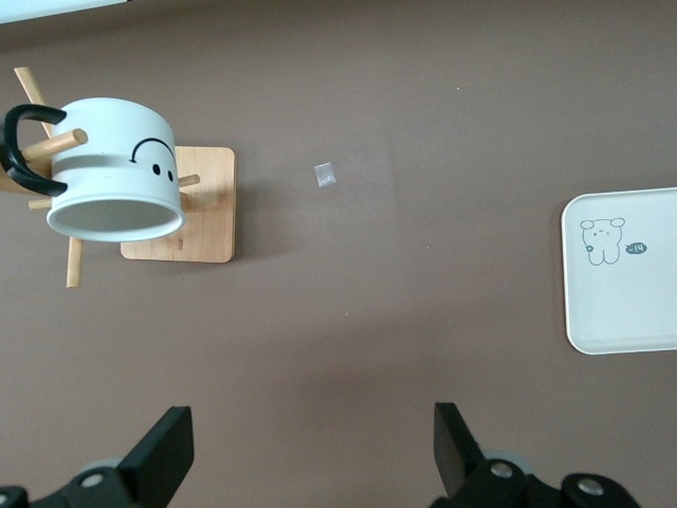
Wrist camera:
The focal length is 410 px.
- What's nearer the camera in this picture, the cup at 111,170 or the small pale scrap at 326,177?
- The cup
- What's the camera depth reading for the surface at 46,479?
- 60.9 centimeters
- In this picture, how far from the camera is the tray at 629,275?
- 55.7 centimeters
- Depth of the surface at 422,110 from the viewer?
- 56.0 centimeters
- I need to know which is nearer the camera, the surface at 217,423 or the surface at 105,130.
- The surface at 105,130
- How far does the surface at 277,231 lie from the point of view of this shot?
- 57.7 centimeters
